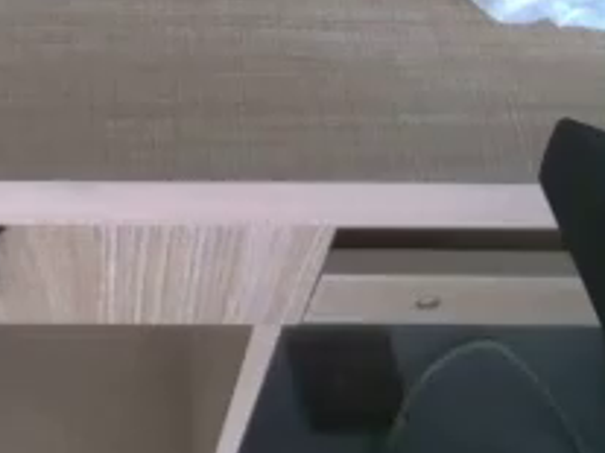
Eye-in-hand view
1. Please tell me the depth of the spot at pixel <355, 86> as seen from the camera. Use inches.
13.8 in
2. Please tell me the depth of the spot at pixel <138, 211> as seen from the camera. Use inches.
12.6 in
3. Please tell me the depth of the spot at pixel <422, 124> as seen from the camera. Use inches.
13.7 in
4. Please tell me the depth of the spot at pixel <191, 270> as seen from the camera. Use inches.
15.6 in
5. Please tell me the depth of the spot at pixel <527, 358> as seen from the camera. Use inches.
41.1 in
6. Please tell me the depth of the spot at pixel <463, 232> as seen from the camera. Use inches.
17.1 in
